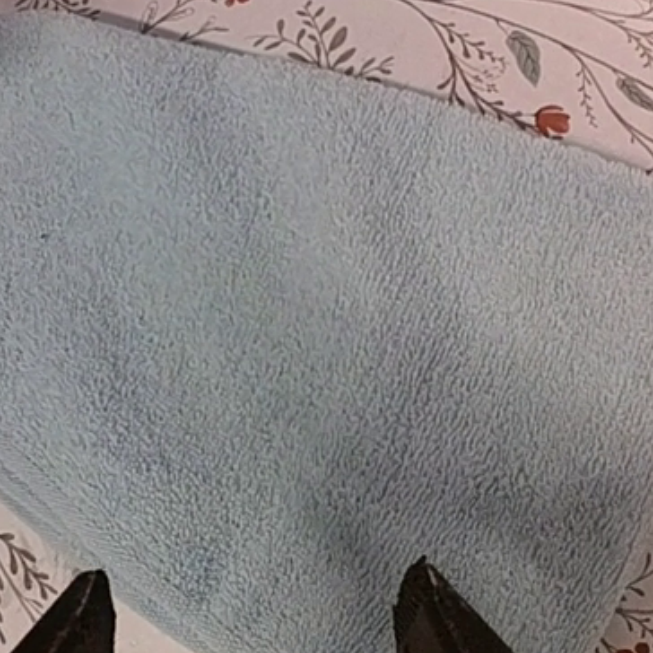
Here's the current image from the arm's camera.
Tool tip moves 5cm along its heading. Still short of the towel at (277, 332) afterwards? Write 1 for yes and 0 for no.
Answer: 1
